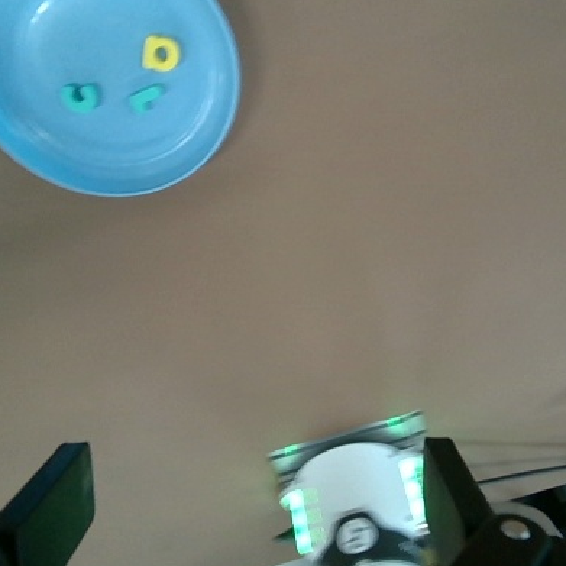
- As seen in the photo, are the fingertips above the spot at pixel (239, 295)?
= no
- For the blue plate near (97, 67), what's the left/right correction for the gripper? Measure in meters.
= left: 0.141
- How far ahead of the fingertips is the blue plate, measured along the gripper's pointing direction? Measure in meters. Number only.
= 0.276
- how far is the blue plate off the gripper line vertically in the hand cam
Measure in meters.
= up: 0.170
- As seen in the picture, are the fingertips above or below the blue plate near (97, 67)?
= below
